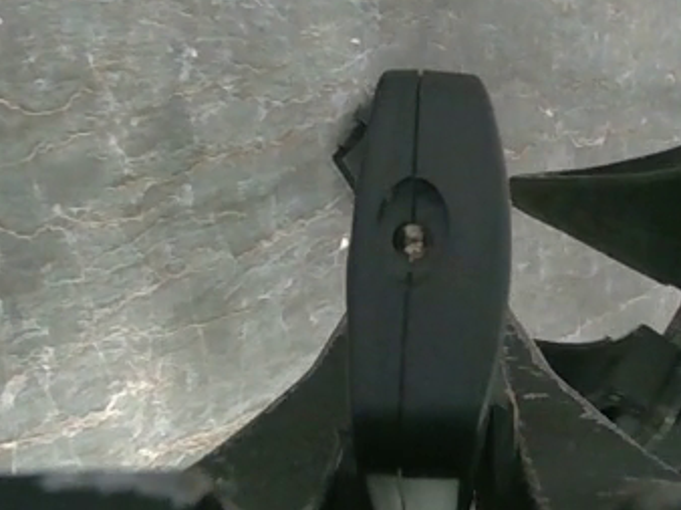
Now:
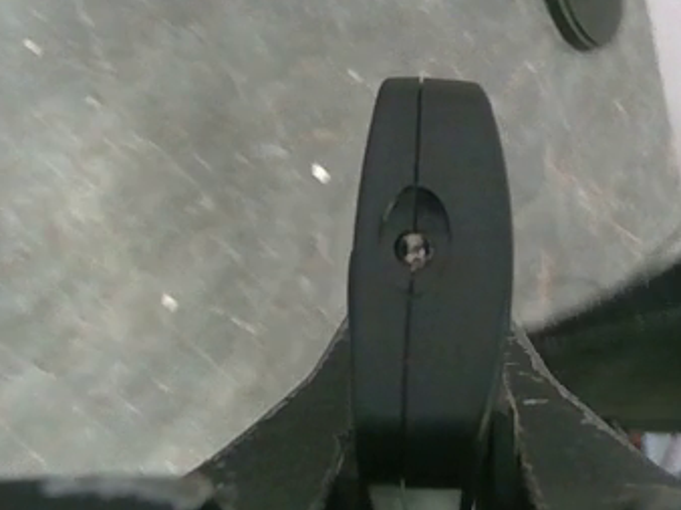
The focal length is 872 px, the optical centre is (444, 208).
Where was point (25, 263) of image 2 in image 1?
[258, 156]
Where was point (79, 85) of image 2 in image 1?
[353, 23]
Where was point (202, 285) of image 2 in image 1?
hidden
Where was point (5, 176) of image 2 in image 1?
[273, 74]
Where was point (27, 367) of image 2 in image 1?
[225, 248]
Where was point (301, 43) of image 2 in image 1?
[520, 66]
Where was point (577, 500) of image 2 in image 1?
on the gripper
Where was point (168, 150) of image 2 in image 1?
hidden
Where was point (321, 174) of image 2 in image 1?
hidden
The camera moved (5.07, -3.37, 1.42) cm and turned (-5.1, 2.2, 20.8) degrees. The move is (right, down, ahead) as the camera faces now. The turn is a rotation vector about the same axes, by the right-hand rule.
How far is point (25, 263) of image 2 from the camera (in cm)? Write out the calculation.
Same point in image 1: (258, 156)
Lens distortion: small
Corrected for the turn = (258, 156) rotated by (5.1, -2.2, -20.8) degrees = (202, 155)
Disparity in x = 202 - 25 = 177 px
Pixels from centre = 202 - 444 = -242 px
Depth = (focal length * move right - pixels from centre * move ahead) / disparity = (872 * 5.07 - (-242) * 1.42) / 177 = (4421.04 - (-343.64)) / 177 = 4764.68 / 177 = 26.9 cm
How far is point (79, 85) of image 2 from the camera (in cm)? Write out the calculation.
Same point in image 1: (353, 23)
Lens distortion: small
Corrected for the turn = (353, 23) rotated by (5.1, -2.2, -20.8) degrees = (242, -7)
Disparity in x = 242 - 79 = 163 px
Pixels from centre = 242 - 444 = -202 px
Depth = (focal length * move right - pixels from centre * move ahead) / disparity = (872 * 5.07 - (-202) * 1.42) / 163 = (4421.04 - (-286.84)) / 163 = 4707.88 / 163 = 28.9 cm
